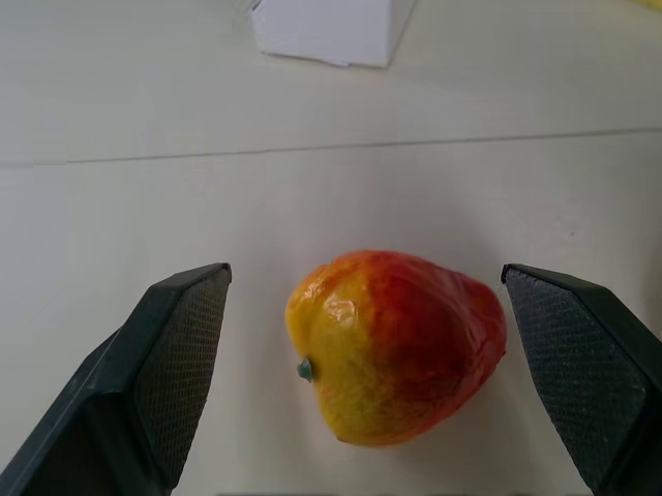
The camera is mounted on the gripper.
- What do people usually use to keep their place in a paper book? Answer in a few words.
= A bookmark
- 20 centimetres — is the red-and-yellow fruit at x=398, y=346 closer than that to the camera?
= Yes
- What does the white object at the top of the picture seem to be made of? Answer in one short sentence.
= It seems to be made of cardboard or stiff paper.
- Tell me if the spot at pixel x=650, y=357 is beyond 3 centimetres from the camera.
= Yes
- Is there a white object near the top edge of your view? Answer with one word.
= Yes
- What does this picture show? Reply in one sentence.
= A shiny, lumpy red-and-yellow object that looks like a fruit sits on a pale surface between two dark gripper fingers, with part of a white object behind it.
